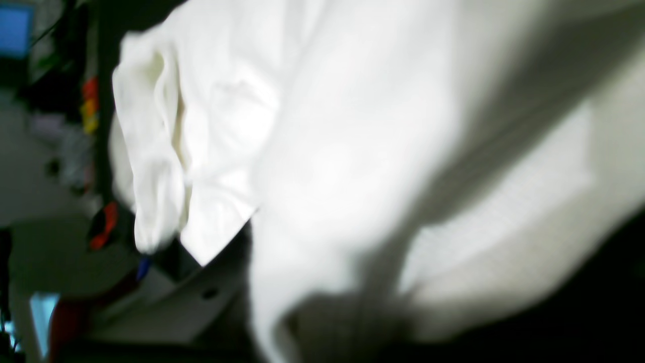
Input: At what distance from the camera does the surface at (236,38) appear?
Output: 0.188 meters from the camera.
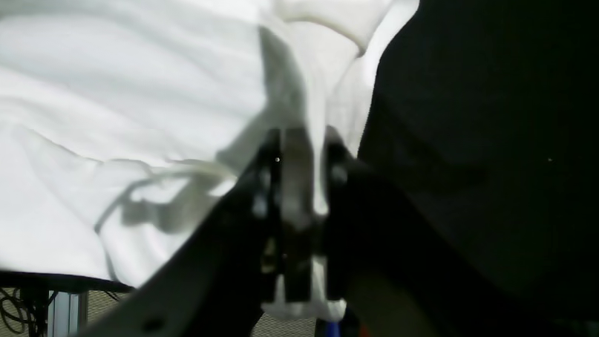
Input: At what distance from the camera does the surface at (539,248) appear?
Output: 0.273 meters from the camera.
